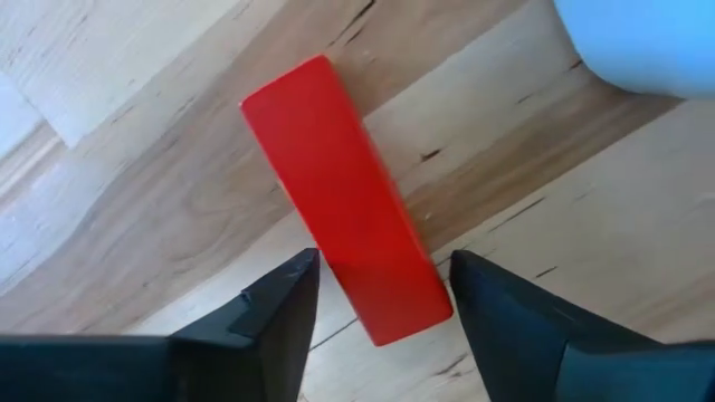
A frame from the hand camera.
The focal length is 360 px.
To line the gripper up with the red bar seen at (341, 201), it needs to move 1.5 centimetres to the left.
